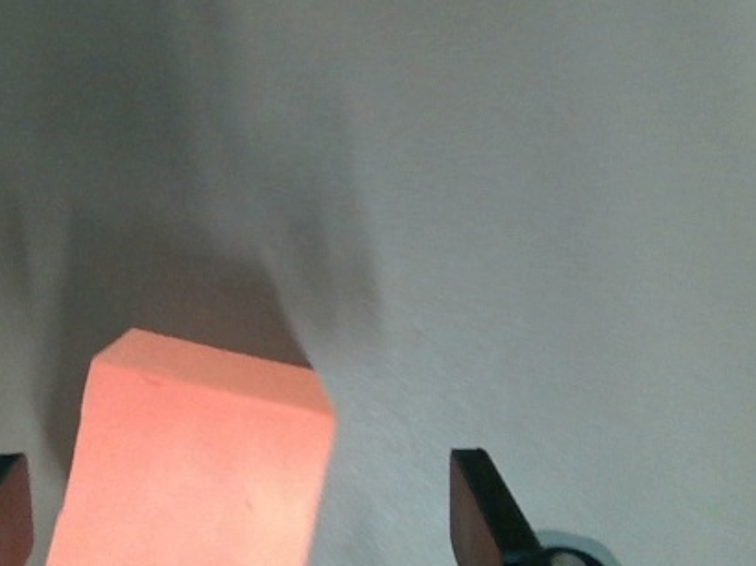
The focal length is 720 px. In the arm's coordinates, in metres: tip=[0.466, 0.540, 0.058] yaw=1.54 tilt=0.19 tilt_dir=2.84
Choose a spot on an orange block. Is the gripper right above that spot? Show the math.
Orange block: pixel (183, 533)
Going straight down, the gripper lands at: (240, 459)
Error right in the image ≈ -0.013 m
Error up in the image ≈ -0.015 m
Image right, in the arm's axes = (cos(yaw), sin(yaw)) = (cos(1.54), sin(1.54)) = (0.031, 1.000)
Image up, in the arm's axes = (-sin(yaw), cos(yaw)) = (-1.000, 0.031)
Move = error right × image right + error up × image up = -0.013 × (0.031, 1.000) + (-0.015) × (-1.000, 0.031) = (0.015, -0.013) m
Goal = tip + move = (0.466, 0.540) + (0.015, -0.013) = (0.481, 0.527) m
Length of the move = √(0.015² + (-0.013)²) = 0.01985 m
Lined up (within 0.02 m)? 0.01985 < 0.02, so yes
